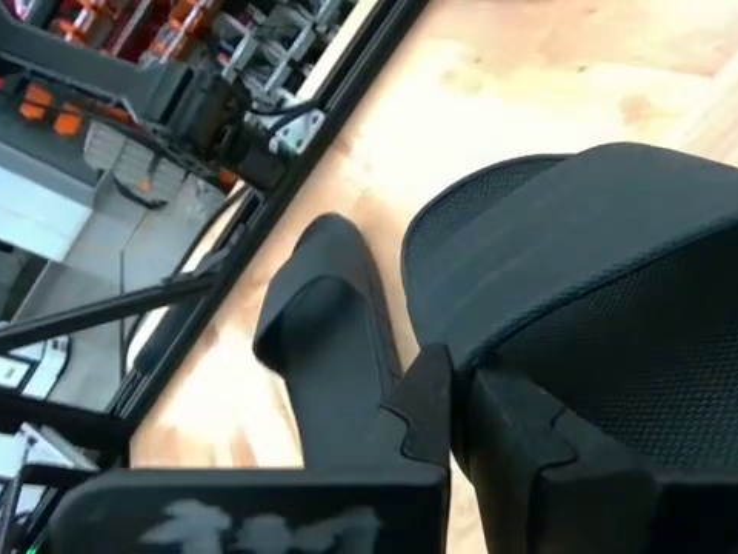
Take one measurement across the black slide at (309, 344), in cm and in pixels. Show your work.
Actual span ≈ 9.9 cm
Opposite edges: (259, 359), (390, 322)
Apparent span = √((390 - 259)² + (359 - 322)²) = 136 px
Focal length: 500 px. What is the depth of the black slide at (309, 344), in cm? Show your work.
Distance = focal length · actual span / apparent span = 500 · 9.9 / 136 = 36.4 cm
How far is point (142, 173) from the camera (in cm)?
235.1
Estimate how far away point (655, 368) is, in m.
0.13
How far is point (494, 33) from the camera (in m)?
0.41
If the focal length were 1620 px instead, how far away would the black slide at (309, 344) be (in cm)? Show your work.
Distance = focal length · actual span / apparent span = 1620 · 9.9 / 136 = 117.9 cm
